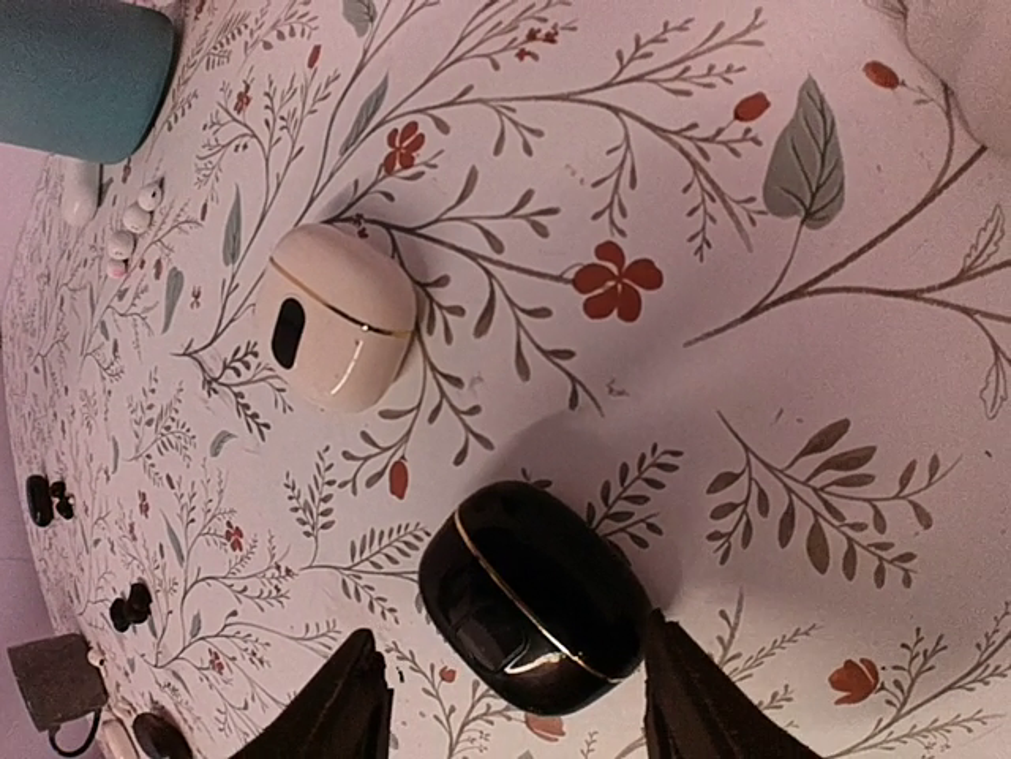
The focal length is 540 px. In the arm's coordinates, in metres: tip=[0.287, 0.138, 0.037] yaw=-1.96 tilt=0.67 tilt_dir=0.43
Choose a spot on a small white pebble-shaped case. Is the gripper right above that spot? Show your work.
Small white pebble-shaped case: at (335, 301)
Spot straight below the gripper: (533, 635)
Error right in the image ≈ -0.051 m
Error up in the image ≈ 0.071 m
Image right, in the arm's axes = (cos(yaw), sin(yaw)) = (cos(-1.96), sin(-1.96)) = (-0.379, -0.925)
Image up, in the arm's axes = (-sin(yaw), cos(yaw)) = (0.925, -0.379)
Move = error right × image right + error up × image up = -0.051 × (-0.379, -0.925) + 0.071 × (0.925, -0.379) = (0.085, 0.020) m
Target = tip + move = (0.287, 0.138) + (0.085, 0.020) = (0.372, 0.158) m
Length of the move = √(0.085² + 0.020²) = 0.087 m
Lined up (within 0.02 m)? 0.087 ≥ 0.02, so no
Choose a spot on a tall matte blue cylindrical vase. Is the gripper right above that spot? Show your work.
Tall matte blue cylindrical vase: at (86, 64)
Spot straight below the gripper: (533, 635)
Error right in the image ≈ -0.223 m
Error up in the image ≈ 0.213 m
Image right, in the arm's axes = (cos(yaw), sin(yaw)) = (cos(-1.96), sin(-1.96)) = (-0.379, -0.925)
Image up, in the arm's axes = (-sin(yaw), cos(yaw)) = (0.925, -0.379)
Move = error right × image right + error up × image up = -0.223 × (-0.379, -0.925) + 0.213 × (0.925, -0.379) = (0.282, 0.126) m
Target = tip + move = (0.287, 0.138) + (0.282, 0.126) = (0.569, 0.264) m
Length of the move = √(0.282² + 0.126²) = 0.309 m
Lined up (within 0.02 m)? 0.309 ≥ 0.02, so no
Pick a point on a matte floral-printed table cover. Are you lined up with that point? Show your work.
Matte floral-printed table cover: at (697, 233)
Spot straight below the gripper: (533, 635)
Error right in the image ≈ 0.030 m
Error up in the image ≈ 0.080 m
Image right, in the arm's axes = (cos(yaw), sin(yaw)) = (cos(-1.96), sin(-1.96)) = (-0.379, -0.925)
Image up, in the arm's axes = (-sin(yaw), cos(yaw)) = (0.925, -0.379)
Move = error right × image right + error up × image up = 0.030 × (-0.379, -0.925) + 0.080 × (0.925, -0.379) = (0.063, -0.058) m
Target = tip + move = (0.287, 0.138) + (0.063, -0.058) = (0.350, 0.080) m
Length of the move = √(0.063² + (-0.058)²) = 0.086 m
Lined up (within 0.02 m)? 0.086 ≥ 0.02, so no
